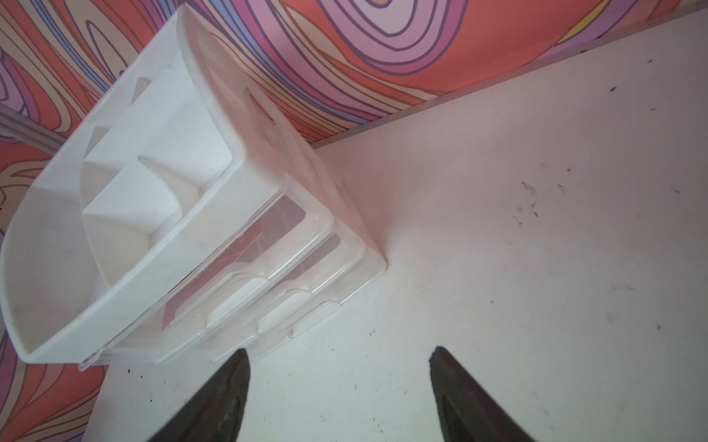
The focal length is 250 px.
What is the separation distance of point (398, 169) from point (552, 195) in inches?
7.13

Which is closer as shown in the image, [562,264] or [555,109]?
[562,264]

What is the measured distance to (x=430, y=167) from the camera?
0.343m

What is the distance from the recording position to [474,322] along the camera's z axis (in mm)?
250

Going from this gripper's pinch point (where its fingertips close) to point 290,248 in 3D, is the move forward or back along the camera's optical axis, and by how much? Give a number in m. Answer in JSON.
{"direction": "forward", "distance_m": 0.126}

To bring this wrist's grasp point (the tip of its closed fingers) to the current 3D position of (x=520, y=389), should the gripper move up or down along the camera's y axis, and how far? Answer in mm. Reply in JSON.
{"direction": "down", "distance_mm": 87}

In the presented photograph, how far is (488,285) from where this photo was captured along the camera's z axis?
0.256 meters

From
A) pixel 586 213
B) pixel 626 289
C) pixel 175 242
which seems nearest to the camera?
pixel 175 242

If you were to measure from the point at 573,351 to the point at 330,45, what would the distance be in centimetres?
42.5

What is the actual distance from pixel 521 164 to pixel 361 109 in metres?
0.263

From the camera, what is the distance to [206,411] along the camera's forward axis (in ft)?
0.209

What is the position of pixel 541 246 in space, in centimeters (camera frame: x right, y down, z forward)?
(19.9, 2.5, 24.6)

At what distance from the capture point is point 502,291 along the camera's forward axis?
24.8 cm

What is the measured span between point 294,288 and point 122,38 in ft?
1.451

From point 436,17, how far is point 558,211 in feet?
0.855

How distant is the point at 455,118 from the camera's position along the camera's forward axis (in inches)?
13.94

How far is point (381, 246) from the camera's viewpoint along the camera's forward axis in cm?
33.3

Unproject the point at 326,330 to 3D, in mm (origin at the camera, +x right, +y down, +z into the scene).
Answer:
(-20, 134, 325)

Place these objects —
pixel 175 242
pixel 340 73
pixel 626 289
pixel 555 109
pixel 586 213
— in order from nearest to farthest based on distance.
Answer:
pixel 175 242
pixel 626 289
pixel 586 213
pixel 555 109
pixel 340 73

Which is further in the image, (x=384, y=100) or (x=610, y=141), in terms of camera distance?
(x=384, y=100)

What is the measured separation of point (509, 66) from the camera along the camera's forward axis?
0.352m

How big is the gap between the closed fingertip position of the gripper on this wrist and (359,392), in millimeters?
223

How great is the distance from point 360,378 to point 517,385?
0.151 m

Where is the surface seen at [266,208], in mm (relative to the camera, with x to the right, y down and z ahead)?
(-51, -7, 168)

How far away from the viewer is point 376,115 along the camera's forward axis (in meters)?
0.446

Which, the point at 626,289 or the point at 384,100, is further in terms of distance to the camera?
the point at 384,100

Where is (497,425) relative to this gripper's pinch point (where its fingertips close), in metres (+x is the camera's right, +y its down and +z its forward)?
(0.038, -0.004, -0.034)
